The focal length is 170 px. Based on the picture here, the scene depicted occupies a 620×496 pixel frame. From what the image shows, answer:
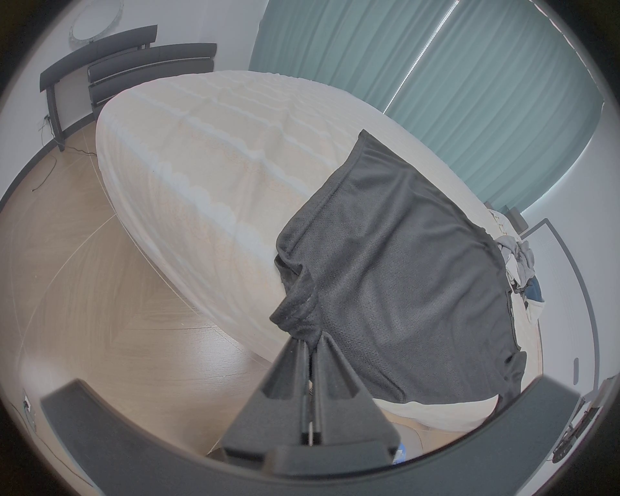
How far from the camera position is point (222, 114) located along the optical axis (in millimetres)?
180

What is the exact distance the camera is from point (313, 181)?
0.558ft

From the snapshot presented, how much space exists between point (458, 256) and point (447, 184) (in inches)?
18.23

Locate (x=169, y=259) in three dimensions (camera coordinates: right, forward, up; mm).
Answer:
(-168, 168, -14)

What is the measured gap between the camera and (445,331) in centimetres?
12.6

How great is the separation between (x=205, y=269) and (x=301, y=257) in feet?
0.27

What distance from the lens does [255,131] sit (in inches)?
7.09

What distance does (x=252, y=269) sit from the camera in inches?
4.54

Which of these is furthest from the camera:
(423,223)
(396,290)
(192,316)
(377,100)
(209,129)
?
(377,100)

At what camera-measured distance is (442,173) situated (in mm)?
575

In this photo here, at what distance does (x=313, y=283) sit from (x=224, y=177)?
117 millimetres

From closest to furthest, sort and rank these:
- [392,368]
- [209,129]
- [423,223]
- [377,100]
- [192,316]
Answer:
[392,368], [209,129], [423,223], [192,316], [377,100]

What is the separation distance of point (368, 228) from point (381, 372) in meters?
0.12

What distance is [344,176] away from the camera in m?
0.19

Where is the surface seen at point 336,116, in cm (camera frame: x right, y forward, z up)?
(7.1, 35.6, 33.4)

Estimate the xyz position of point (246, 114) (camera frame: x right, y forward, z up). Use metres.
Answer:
(-0.092, 0.200, 0.199)

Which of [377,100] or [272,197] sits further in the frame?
[377,100]

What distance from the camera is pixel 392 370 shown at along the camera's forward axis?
98 mm

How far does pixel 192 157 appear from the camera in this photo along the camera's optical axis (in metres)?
0.13

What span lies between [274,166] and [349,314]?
15.2 centimetres

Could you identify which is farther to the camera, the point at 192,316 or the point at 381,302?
the point at 192,316

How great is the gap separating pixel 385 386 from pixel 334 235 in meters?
0.13

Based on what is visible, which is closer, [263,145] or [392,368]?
[392,368]
